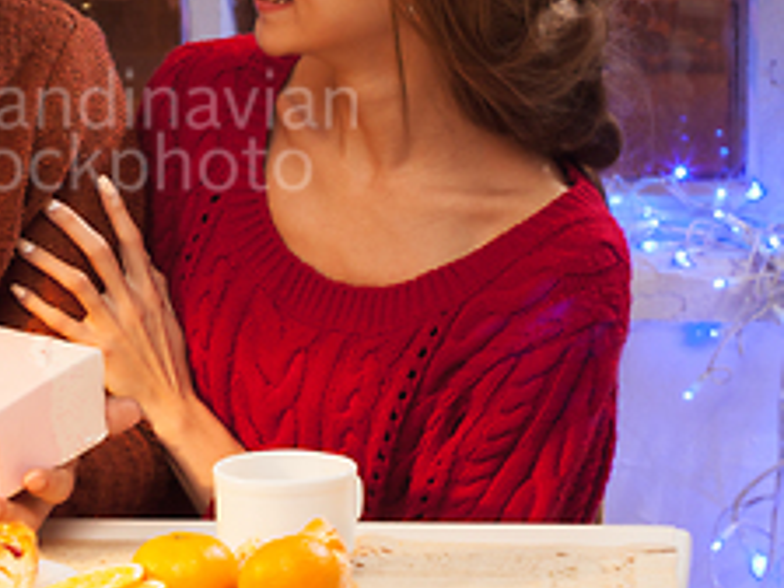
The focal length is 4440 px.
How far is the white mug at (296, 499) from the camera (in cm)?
252.9
